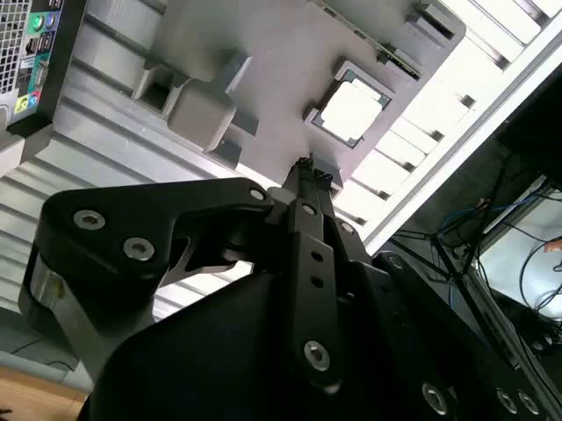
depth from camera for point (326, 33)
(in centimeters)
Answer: 28.6 cm
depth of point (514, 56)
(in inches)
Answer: 11.7 in
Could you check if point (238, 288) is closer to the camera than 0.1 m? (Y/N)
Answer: Y
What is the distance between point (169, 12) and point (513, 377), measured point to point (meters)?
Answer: 0.317 m
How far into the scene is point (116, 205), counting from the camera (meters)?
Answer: 0.082 m
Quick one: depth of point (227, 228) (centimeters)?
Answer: 10.9 cm
